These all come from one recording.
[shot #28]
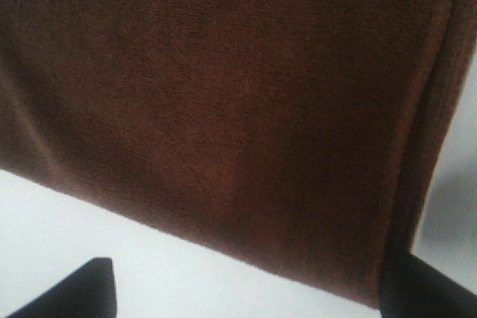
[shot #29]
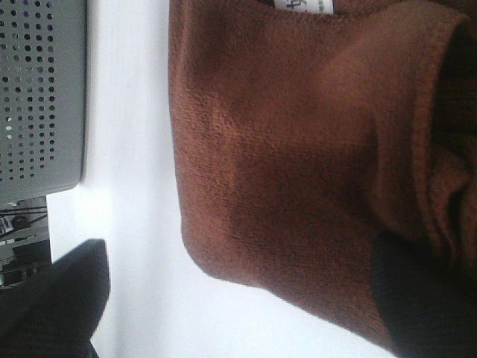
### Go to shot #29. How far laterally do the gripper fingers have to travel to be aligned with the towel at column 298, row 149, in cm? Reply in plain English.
2.2 cm right, approximately.

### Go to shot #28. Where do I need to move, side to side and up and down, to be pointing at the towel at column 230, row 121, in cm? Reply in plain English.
Roughly 0.5 cm left and 4.1 cm up.

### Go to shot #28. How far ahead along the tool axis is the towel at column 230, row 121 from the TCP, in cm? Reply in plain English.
3.9 cm more.

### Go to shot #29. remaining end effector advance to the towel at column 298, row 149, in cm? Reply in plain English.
The towel at column 298, row 149: 2.7 cm.

